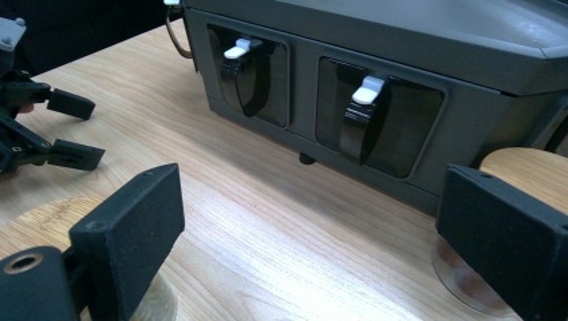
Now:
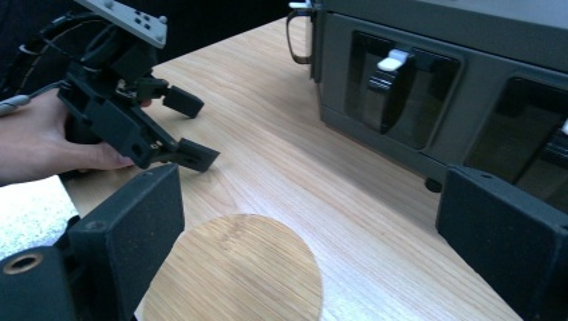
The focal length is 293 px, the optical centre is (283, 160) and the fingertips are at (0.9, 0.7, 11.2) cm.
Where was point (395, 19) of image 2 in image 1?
[234, 10]
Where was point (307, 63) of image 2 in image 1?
[192, 57]
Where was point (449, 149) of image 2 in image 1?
[303, 124]
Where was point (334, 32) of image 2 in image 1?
[195, 26]
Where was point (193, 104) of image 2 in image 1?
[83, 106]
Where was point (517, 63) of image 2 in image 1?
[323, 44]
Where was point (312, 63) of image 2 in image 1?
[193, 56]
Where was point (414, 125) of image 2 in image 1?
[275, 105]
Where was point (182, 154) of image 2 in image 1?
[59, 155]
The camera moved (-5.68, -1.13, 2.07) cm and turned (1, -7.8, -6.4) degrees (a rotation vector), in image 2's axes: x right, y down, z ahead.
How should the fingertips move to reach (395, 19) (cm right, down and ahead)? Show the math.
Same point in image 1: (234, 10)
Lens distortion: small
Without the rotation = (234, 10) rotated by (-1, 7.8, 6.4) degrees = (291, 16)
Parallax in x = 291 − 395 = -104 px
Pixels from centre = 291 − 283 = 8 px
Depth = (focal length × move right − pixels from centre × move ahead) ÷ parallax = (293 × (-5.68) − 8 × 2.07) ÷ (-104) = (-1664.24 − 16.56) ÷ (-104) = -1680.8 ÷ (-104) = 16.2 cm
Right of the camera = (x − centre x) × depth ÷ focal length = (395 − 283) × 16.2 ÷ 293 = 6.2 cm
Down from the camera = (y − centre y) × depth ÷ focal length = (19 − 160) × 16.2 ÷ 293 = -7.8 cm
From the fingertips = (right, down, depth) − fingertips = (6.2, -7.8, 16.2) − (0.9, 0.7, 11.2) = (5.3, -8.5, 5.0) cm
Between the fingers? no
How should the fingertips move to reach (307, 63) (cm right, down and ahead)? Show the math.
Same point in image 1: (192, 57)
Lens distortion: small
Without the rotation = (192, 57) rotated by (-1, 7.8, 6.4) degrees = (246, 59)
Parallax in x = 246 − 307 = -61 px
Pixels from centre = 246 − 283 = -37 px
Depth = (focal length × move right − pixels from centre × move ahead) ÷ parallax = (293 × (-5.68) − (-37) × 2.07) ÷ (-61) = (-1664.24 − (-76.59)) ÷ (-61) = -1587.65 ÷ (-61) = 26.0 cm
Right of the camera = (x − centre x) × depth ÷ focal length = (307 − 283) × 26.0 ÷ 293 = 2.1 cm
Down from the camera = (y − centre y) × depth ÷ focal length = (63 − 160) × 26.0 ÷ 293 = -8.6 cm
From the fingertips = (right, down, depth) − fingertips = (2.1, -8.6, 26.0) − (0.9, 0.7, 11.2) = (1.2, -9.3, 14.8) cm
Between the fingers? no
